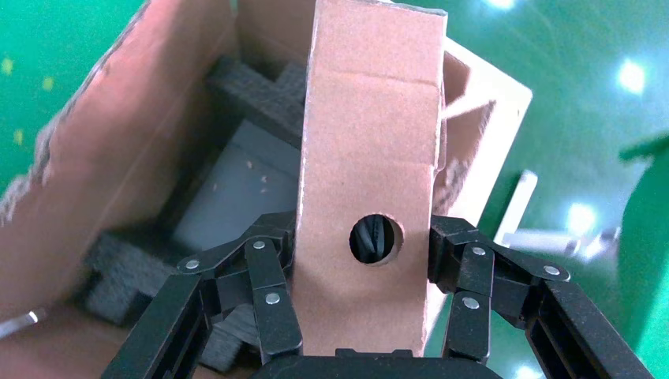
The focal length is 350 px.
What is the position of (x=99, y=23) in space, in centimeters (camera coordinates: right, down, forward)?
(-31.0, -22.2, 44.6)

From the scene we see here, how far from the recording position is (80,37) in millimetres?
442

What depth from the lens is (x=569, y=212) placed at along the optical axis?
2.063 ft

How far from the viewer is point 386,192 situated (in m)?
0.130

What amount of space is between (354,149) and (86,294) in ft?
1.322

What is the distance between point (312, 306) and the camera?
0.128 meters

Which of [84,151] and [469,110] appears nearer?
[84,151]

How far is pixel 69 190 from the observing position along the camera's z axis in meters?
0.288

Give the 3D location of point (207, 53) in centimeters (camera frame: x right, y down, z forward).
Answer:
(-15.1, -16.4, 40.1)

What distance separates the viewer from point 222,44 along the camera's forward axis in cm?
42.3

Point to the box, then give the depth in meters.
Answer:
(371, 134), 0.129 meters

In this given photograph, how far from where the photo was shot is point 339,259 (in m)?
0.129

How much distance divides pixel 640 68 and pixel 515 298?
2.496 feet

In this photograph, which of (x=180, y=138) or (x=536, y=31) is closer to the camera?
(x=180, y=138)

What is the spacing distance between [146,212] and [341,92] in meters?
0.413

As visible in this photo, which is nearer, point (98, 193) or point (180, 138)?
point (98, 193)

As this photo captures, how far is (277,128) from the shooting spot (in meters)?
0.460

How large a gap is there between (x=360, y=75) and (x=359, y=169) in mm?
35
